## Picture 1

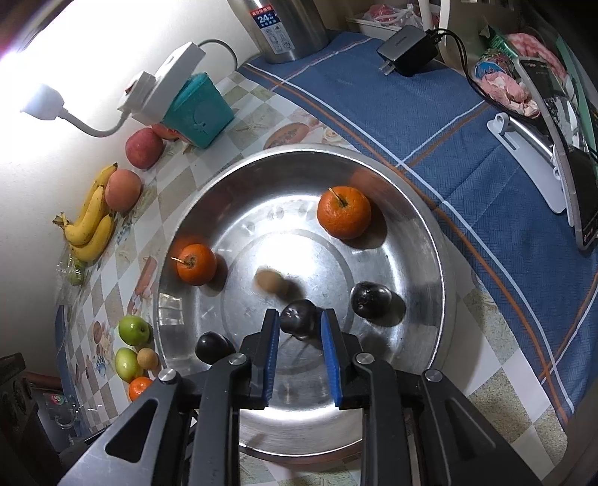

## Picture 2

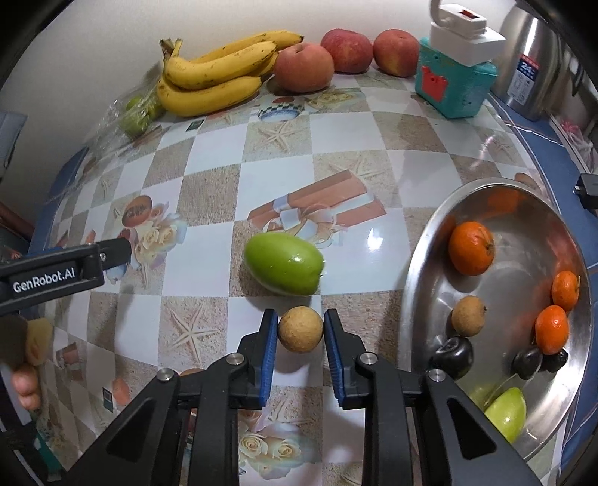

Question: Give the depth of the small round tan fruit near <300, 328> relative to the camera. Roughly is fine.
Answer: approx. 11 cm

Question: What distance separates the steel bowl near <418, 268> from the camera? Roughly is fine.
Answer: approx. 11 cm

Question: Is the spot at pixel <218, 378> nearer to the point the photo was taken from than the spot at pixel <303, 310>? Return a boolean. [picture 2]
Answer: true

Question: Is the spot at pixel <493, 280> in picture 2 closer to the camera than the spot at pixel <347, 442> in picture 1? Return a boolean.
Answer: false

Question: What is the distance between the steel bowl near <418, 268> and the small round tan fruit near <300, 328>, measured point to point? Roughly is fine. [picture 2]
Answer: approx. 7 cm

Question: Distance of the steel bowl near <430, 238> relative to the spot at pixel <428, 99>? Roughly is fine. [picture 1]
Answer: approx. 18 cm

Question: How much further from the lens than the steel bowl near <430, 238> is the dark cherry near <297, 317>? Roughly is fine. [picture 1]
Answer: approx. 3 cm

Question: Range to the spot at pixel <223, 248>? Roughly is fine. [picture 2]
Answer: approx. 17 cm

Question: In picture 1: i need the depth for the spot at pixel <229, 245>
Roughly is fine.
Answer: approx. 20 cm

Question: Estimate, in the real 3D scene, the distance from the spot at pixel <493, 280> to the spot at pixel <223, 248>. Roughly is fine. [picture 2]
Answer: approx. 22 cm

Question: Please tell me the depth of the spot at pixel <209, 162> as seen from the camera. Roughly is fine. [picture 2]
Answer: approx. 21 cm

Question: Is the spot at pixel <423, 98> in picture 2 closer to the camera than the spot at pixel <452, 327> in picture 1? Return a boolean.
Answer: false

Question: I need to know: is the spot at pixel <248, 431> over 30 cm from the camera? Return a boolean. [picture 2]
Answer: false

